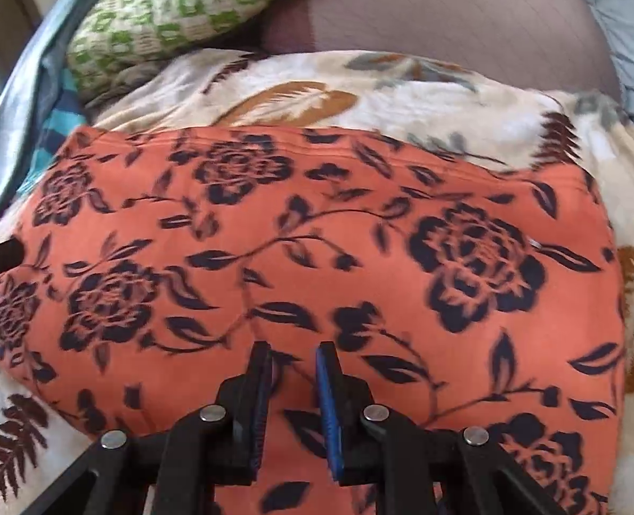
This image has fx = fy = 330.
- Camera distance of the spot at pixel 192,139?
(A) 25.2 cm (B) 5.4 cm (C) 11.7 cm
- A
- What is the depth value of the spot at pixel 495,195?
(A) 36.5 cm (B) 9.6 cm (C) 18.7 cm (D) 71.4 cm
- C
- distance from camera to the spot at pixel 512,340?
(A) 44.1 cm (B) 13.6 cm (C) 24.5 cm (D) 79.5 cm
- B
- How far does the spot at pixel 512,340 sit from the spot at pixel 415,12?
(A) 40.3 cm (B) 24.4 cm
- A
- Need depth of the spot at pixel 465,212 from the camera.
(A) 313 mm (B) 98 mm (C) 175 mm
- C
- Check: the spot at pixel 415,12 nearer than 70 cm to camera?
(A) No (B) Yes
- B
